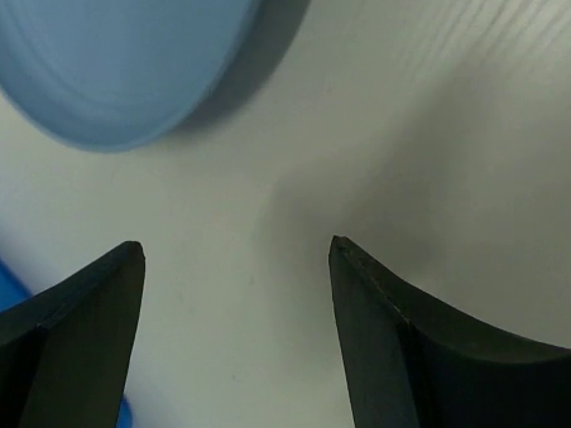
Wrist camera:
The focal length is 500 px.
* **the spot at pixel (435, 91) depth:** 15.5 cm
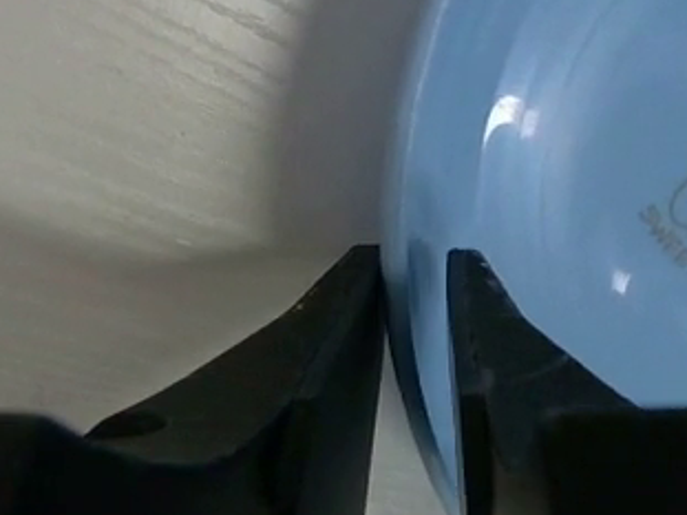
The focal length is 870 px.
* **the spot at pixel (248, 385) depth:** 8.9 cm
